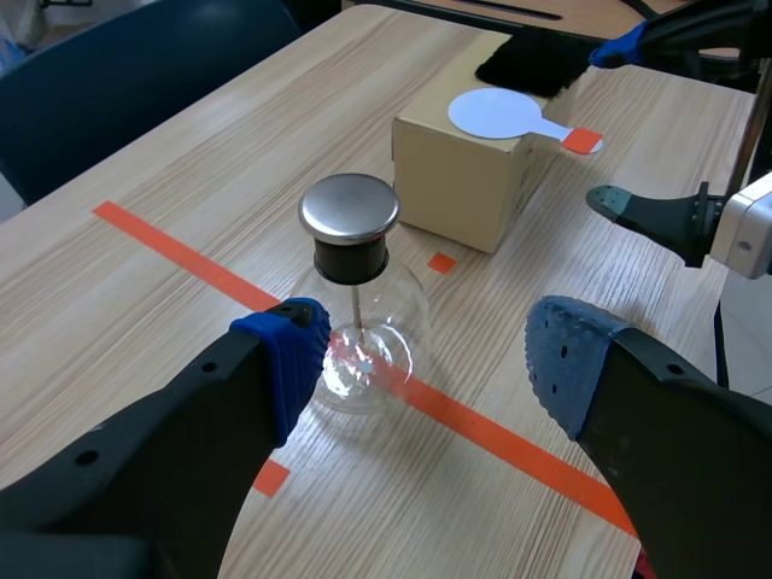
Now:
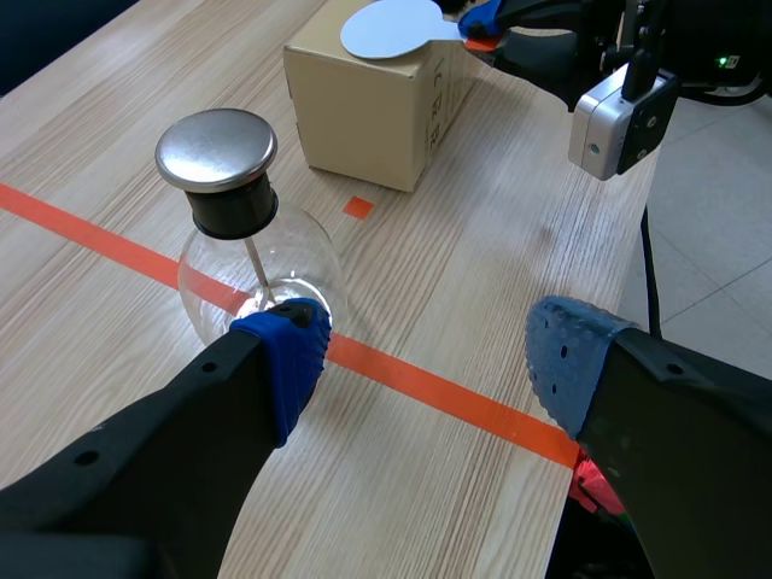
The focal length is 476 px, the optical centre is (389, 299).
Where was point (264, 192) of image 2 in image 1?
[380, 248]
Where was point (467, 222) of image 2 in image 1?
[544, 286]
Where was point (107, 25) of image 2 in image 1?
[229, 84]
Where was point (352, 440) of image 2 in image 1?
[424, 483]
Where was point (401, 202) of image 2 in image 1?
[481, 261]
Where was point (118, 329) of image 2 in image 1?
hidden
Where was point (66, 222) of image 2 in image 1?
[180, 251]
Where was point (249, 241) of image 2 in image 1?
[355, 288]
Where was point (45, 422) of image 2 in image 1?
hidden
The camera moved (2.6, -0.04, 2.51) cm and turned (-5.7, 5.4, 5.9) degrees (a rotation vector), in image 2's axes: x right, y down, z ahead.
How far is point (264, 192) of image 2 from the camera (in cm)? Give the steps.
In image 1: (380, 248)
Lens distortion: small
Without the rotation = (380, 248) rotated by (5.7, -5.4, -5.9) degrees = (327, 203)
Shift in x = 327 − 264 = 63 px
Pixels from centre = 327 − 389 = -62 px
Depth = (focal length × move right − pixels from centre × move ahead) / shift = (476 × 2.6 − (-62) × 2.51) / 63 = (1237.6 − (-155.62)) / 63 = 1393.22 / 63 = 22.1 cm
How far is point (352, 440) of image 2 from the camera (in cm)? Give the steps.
In image 1: (424, 483)
Lens distortion: small
Without the rotation = (424, 483) rotated by (5.7, -5.4, -5.9) degrees = (394, 428)
Shift in x = 394 − 352 = 42 px
Pixels from centre = 394 − 389 = 5 px
Depth = (focal length × move right − pixels from centre × move ahead) / shift = (476 × 2.6 − 5 × 2.51) / 42 = (1237.6 − 12.55) / 42 = 1225.05 / 42 = 29.2 cm
